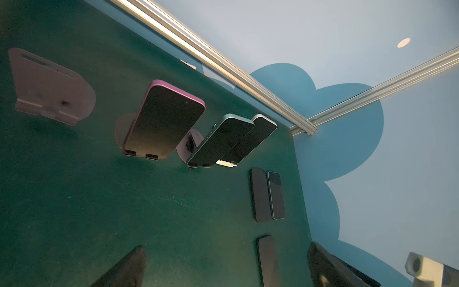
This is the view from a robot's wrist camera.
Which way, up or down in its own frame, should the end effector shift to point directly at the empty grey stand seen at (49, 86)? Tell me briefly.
Move the gripper up.
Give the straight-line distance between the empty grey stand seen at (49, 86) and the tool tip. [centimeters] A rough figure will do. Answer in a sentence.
The distance from the fingertips to the empty grey stand seen at (49, 86) is 26 cm.
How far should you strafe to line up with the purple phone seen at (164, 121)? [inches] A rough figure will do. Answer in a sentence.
The left/right gap between the gripper fingers and the purple phone seen at (164, 121) measures 3 in to the left.
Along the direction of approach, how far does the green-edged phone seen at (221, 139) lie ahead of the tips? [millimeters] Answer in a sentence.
The approach depth from the fingertips to the green-edged phone seen at (221, 139) is about 206 mm.
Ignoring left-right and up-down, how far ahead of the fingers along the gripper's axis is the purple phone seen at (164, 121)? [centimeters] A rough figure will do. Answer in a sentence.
The axial distance from the jaws to the purple phone seen at (164, 121) is 15 cm.
